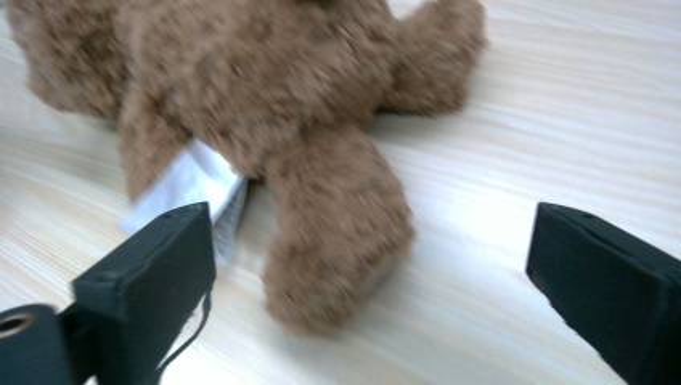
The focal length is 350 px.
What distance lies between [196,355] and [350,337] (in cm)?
8.7

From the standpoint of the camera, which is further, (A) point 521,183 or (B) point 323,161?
(A) point 521,183

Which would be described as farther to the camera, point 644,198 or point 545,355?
point 644,198

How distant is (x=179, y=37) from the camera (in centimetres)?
17.4

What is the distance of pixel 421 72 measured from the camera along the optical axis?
220 mm

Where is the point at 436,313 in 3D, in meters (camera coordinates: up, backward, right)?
(-0.065, -0.188, 0.052)

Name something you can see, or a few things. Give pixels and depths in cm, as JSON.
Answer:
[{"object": "white label", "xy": [188, 188], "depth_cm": 19.3}, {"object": "leg", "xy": [333, 233], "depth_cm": 16.1}]

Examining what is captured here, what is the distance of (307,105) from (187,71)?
0.064 meters

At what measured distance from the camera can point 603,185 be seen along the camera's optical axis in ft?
0.692

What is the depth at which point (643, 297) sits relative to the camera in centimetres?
6.2

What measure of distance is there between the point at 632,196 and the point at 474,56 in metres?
0.126

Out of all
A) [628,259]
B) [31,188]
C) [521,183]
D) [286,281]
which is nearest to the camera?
[628,259]

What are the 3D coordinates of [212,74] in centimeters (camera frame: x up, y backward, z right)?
(5.9, -17.1, -6.2)

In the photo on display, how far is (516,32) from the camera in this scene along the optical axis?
28.9cm

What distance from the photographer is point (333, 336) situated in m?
0.189

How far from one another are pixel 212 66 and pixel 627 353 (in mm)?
181

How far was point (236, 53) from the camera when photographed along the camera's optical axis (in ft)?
0.536

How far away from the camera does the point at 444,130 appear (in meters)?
0.248
